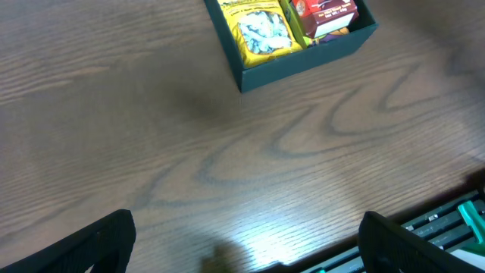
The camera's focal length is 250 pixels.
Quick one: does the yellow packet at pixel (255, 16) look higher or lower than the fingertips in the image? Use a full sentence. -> The yellow packet at pixel (255, 16) is higher in the image.
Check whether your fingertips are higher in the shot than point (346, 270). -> Yes.
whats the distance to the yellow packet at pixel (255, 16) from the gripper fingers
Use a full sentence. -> From the end effector fingertips to the yellow packet at pixel (255, 16) it is 354 mm.
